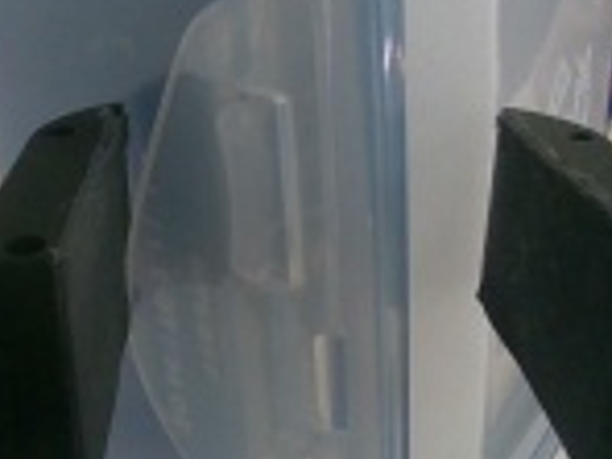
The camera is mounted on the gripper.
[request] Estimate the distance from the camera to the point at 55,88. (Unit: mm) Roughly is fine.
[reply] 126 millimeters
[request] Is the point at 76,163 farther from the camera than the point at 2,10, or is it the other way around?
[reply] the point at 2,10
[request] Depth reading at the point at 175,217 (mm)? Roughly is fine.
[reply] 111 millimeters
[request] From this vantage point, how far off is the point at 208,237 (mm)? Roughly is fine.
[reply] 109 millimeters
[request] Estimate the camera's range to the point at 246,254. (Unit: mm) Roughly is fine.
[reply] 106 millimeters
